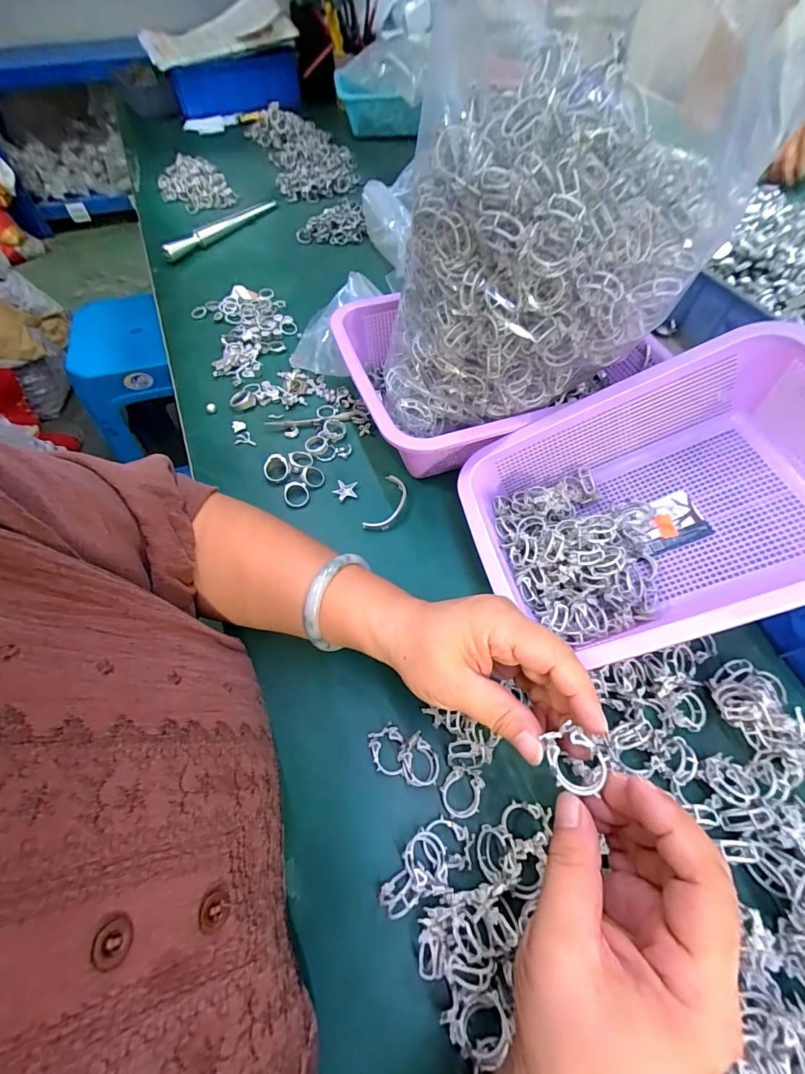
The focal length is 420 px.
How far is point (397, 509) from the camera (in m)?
0.394
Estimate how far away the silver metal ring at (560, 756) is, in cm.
19.6
